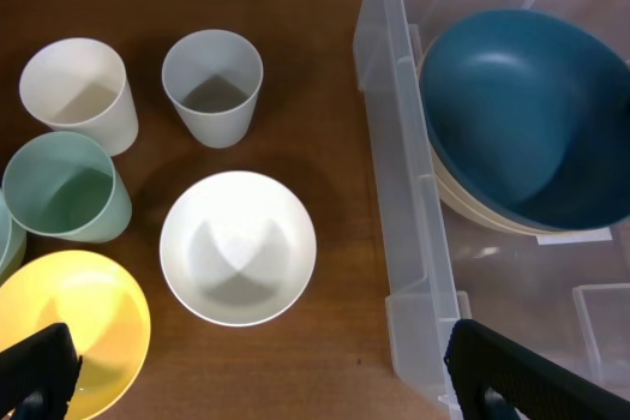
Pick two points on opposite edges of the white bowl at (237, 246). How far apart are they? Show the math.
Real span ≈ 12.2 cm
Opposite edges: (160, 249), (316, 249)
Apparent span = 316 - 160 = 156 px
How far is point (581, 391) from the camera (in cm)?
6.0
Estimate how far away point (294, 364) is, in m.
0.319
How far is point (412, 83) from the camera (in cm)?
24.6
